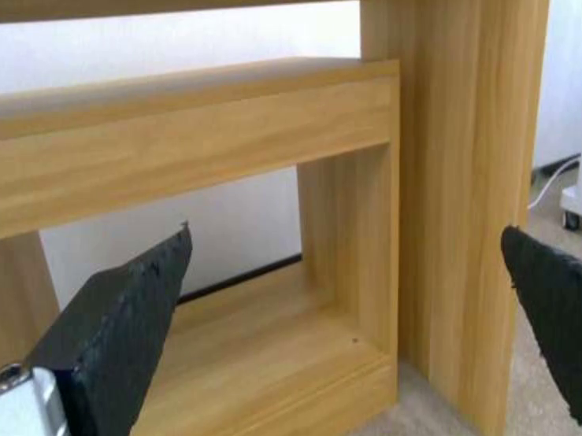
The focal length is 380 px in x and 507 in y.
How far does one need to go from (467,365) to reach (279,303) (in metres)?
0.425

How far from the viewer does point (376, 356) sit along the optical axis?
2.316 ft

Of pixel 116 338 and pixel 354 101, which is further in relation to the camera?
pixel 354 101

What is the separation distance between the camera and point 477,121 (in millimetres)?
533

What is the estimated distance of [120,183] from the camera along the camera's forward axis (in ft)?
1.473

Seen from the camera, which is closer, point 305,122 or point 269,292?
point 305,122

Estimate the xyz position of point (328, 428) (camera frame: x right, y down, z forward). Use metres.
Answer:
(0.069, 0.289, 0.676)

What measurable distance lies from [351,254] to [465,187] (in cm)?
24.8

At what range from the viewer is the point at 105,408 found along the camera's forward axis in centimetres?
7.8

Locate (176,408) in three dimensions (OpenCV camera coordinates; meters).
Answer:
(-0.199, 0.250, 0.663)

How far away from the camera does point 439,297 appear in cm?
67.2

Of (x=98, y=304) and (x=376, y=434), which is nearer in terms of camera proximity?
(x=98, y=304)

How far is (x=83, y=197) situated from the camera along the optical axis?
1.429 ft

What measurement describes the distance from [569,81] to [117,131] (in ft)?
5.746

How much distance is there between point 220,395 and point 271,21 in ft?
2.199

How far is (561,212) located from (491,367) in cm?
98.3

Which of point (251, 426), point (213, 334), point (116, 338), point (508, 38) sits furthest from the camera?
point (213, 334)

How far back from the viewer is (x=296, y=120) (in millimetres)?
517

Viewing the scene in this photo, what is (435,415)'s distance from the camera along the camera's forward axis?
69.0 centimetres

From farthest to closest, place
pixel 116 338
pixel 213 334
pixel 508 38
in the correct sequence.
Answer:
pixel 213 334 > pixel 508 38 > pixel 116 338

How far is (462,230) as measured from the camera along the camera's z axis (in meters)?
0.594

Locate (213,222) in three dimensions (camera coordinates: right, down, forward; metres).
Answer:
(-0.206, 0.010, 1.036)

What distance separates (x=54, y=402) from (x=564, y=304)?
11.5 cm
